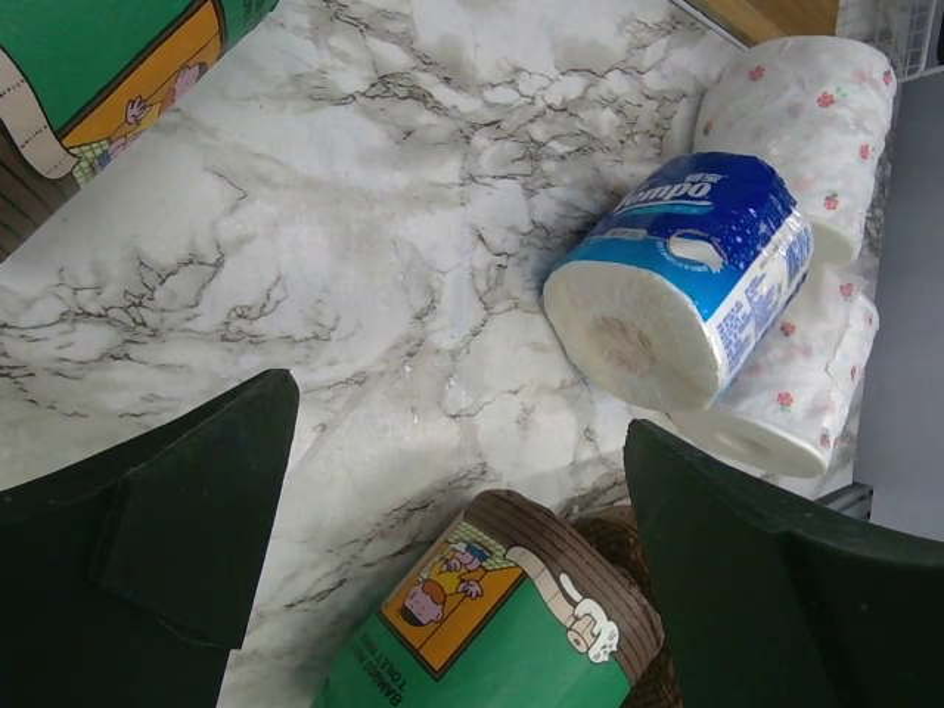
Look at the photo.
Question: What distance is the white roll near 804,103 from the camera at? Measure in inches. Write numbers in words.
Answer: thirteen inches

Question: Lateral offset direction of the white roll near 804,103 relative to the TCP: left or right?
Answer: right

